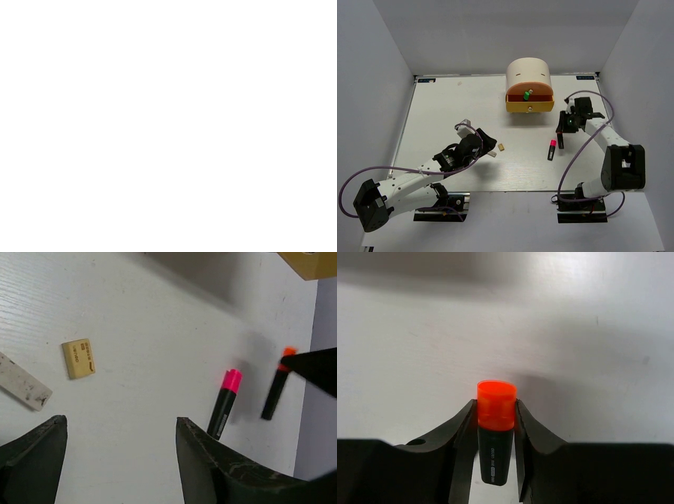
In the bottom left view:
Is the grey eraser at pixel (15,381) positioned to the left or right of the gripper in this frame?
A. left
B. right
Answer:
A.
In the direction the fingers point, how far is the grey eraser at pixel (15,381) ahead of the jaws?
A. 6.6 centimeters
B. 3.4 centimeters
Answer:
A.
